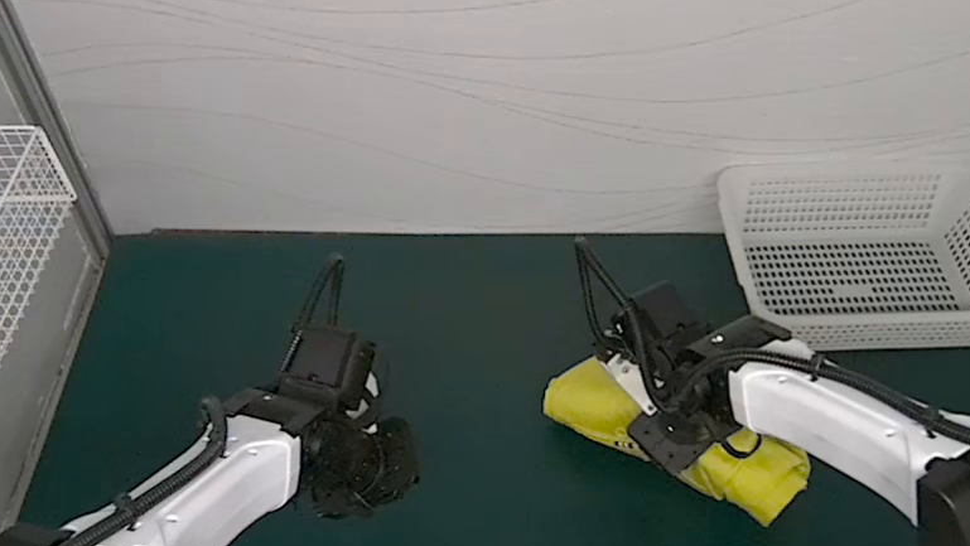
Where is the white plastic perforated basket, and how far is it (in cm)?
(902, 255), 122.1 cm
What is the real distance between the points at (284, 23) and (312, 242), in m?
0.322
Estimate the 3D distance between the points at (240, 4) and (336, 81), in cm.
13.4
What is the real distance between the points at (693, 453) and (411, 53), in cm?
56.6
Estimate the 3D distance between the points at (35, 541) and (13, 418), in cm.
66.3
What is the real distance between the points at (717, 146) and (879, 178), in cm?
21.8
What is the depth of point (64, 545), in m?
0.487
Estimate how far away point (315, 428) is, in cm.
67.3
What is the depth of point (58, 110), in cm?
109.0
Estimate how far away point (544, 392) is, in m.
1.021
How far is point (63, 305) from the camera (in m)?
1.191
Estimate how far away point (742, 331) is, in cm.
71.8
